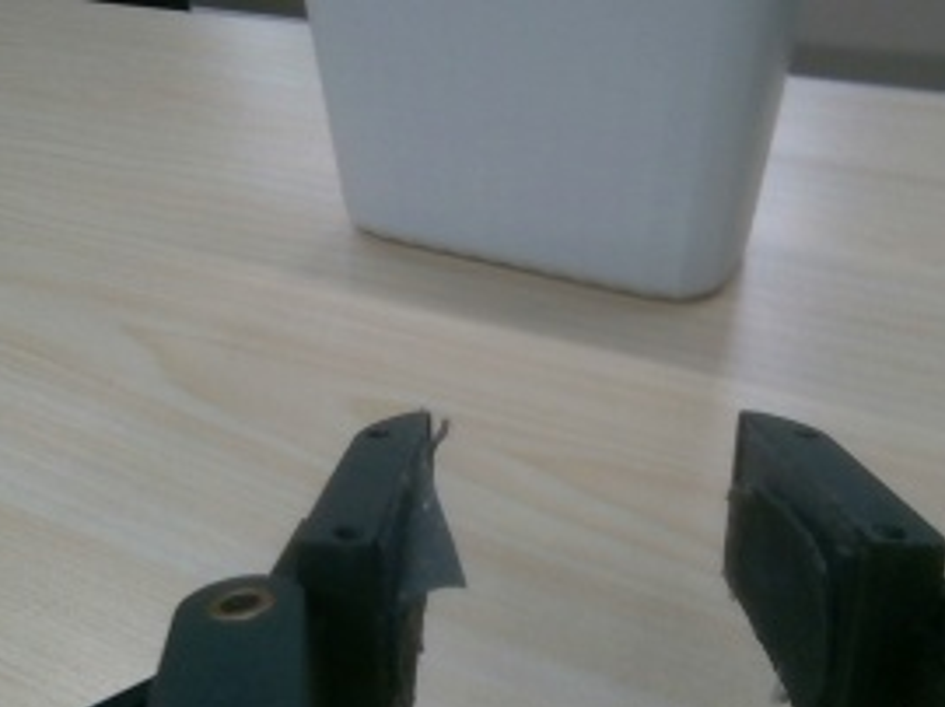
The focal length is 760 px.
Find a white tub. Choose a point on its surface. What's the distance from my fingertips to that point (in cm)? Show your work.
Where the fingertips would meet: pixel (573, 464), depth ≈ 11.2 cm
White tub: pixel (561, 120), depth ≈ 21.7 cm
Forward = object depth - fingertip depth = 21.7 - 11.2 = 10.5 cm
Right of the fingertips ≈ 0.5 cm
Down from the fingertips ≈ -9.2 cm
Distance = sqrt(forward^2 + right^2 + down^2) = sqrt(10.5^2 + 0.5^2 + (-9.2)^2) = 14.0 cm
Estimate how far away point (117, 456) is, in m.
0.196
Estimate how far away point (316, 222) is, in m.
0.294
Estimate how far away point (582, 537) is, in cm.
17.2
